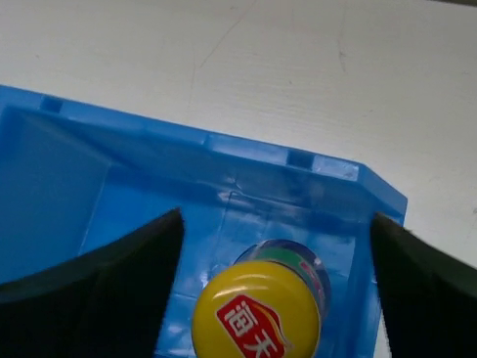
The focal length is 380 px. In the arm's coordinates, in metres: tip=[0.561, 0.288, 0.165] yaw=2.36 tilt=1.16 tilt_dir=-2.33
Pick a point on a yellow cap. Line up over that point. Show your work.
Yellow cap: pixel (255, 323)
Spot straight below the gripper: (292, 251)
Error right in the picture ≈ 0.001 m
Error up in the picture ≈ -0.033 m
Picture right, in the arm's axes = (cos(yaw), sin(yaw)) = (cos(2.36), sin(2.36)) = (-0.710, 0.704)
Picture up, in the arm's axes = (-sin(yaw), cos(yaw)) = (-0.704, -0.710)
Move = error right × picture right + error up × picture up = 0.001 × (-0.710, 0.704) + (-0.033) × (-0.704, -0.710) = (0.023, 0.024) m
Goal = tip + move = (0.561, 0.288) + (0.023, 0.024) = (0.584, 0.312) m
Length of the move = √(0.023² + 0.024²) = 0.033 m
Lined up already (within 0.02 m)? 0.033 ≥ 0.02, so no
